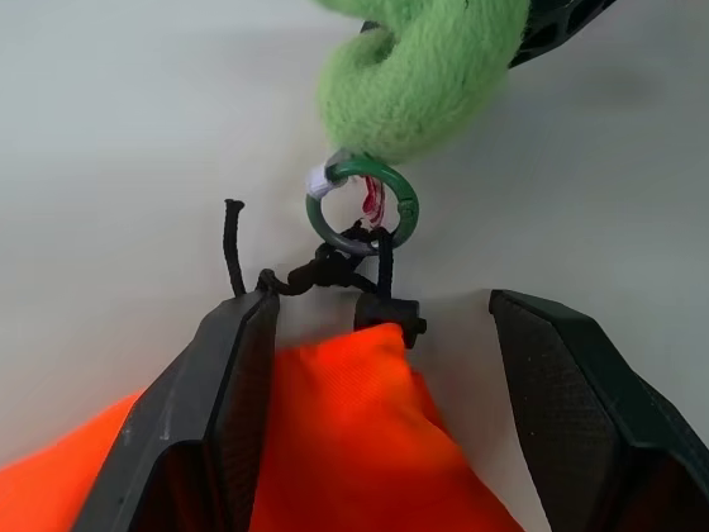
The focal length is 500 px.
Operator: Camera distance of the surface at [76, 404]? In inches, please.
Robot: Roughly 3.4 inches
Operator: Figure out whether the surface at [472, 423] or the surface at [509, 38] is nearer the camera.
Robot: The surface at [509, 38]
Operator: How far away does the surface at [337, 443] sit from the point where this was shot? In inches, please.
Robot: Roughly 3.4 inches
Operator: What's the range from the camera to the surface at [446, 430]? In inches, please.
Robot: Roughly 3.6 inches
Operator: Please give distance of the surface at [509, 38] from the surface at [334, 462]. In inches, please.
Robot: Roughly 2.9 inches
